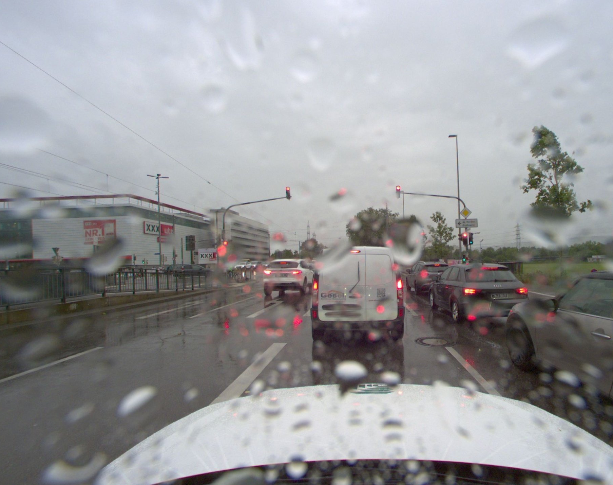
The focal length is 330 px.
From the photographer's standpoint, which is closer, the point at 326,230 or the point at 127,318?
the point at 326,230

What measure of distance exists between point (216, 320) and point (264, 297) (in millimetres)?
10391

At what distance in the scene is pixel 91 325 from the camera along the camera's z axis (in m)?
11.3

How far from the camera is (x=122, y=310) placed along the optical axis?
38.1 feet

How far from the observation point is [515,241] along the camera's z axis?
65.6 feet

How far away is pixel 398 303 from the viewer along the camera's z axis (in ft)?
18.5

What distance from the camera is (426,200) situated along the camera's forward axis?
22.6m

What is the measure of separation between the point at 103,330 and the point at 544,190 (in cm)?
1953

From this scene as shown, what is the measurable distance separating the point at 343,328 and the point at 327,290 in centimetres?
74

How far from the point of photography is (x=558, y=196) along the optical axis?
1435 centimetres

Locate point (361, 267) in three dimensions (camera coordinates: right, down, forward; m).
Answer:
(1.04, 0.44, 5.82)

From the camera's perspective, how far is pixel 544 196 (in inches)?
599

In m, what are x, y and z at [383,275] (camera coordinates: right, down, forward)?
(1.42, 0.59, 5.75)

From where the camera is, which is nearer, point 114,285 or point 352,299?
point 352,299

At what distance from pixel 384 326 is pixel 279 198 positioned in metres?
19.2

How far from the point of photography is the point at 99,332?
11.7m

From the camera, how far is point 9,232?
22465 mm

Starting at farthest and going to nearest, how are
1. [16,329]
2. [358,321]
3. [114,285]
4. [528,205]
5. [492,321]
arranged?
[528,205]
[114,285]
[16,329]
[492,321]
[358,321]

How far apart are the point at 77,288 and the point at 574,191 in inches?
768

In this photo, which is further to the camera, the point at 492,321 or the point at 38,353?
the point at 38,353

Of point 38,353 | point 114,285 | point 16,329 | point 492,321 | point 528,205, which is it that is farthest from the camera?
point 528,205

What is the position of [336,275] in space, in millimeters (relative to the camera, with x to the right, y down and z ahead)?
(589, 595, 5874)

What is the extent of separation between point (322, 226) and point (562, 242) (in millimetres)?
15111
